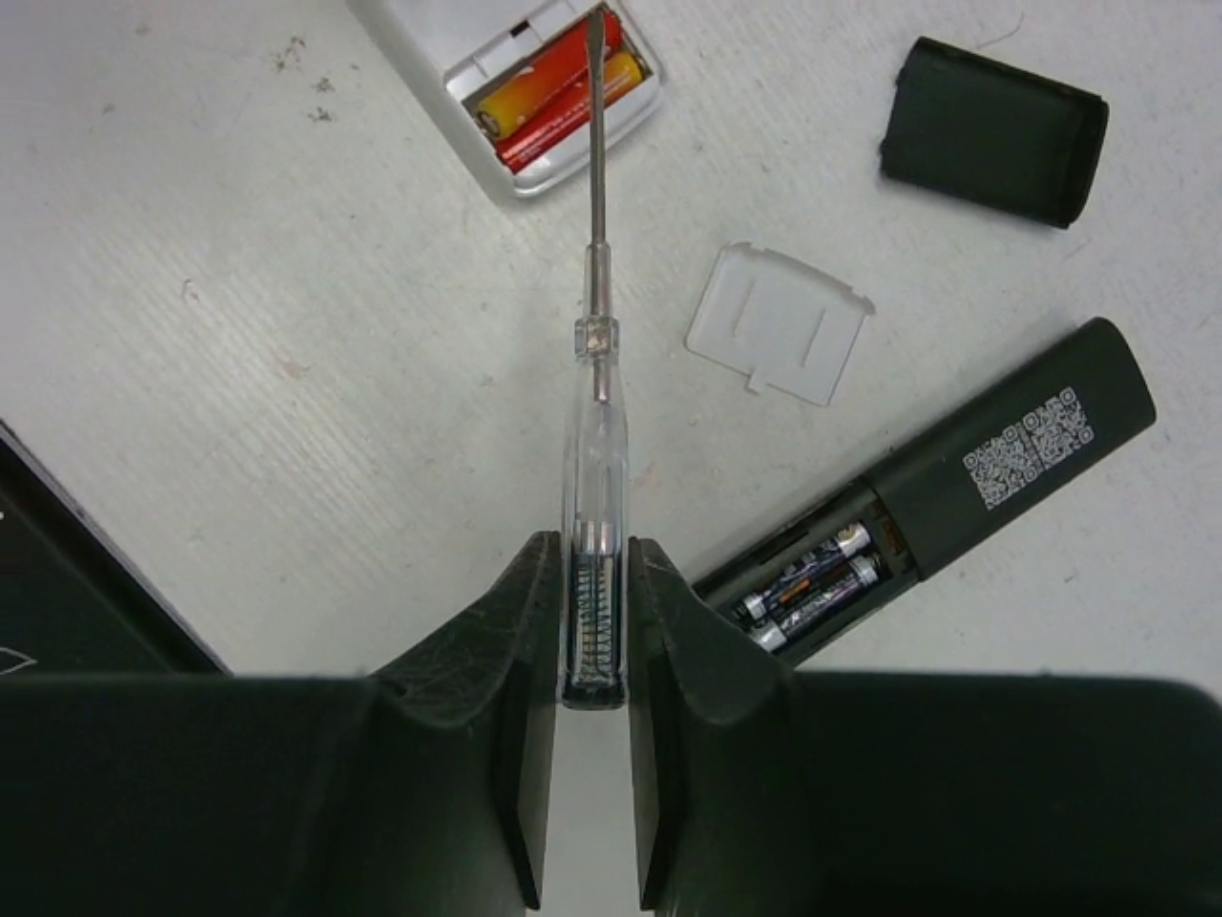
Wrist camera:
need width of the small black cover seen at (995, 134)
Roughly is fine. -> 39mm
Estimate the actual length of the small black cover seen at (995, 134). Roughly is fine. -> 63mm
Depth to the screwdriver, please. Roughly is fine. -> 140mm
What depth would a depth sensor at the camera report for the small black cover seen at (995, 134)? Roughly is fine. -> 219mm
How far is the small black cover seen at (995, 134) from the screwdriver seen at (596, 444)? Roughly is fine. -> 168mm
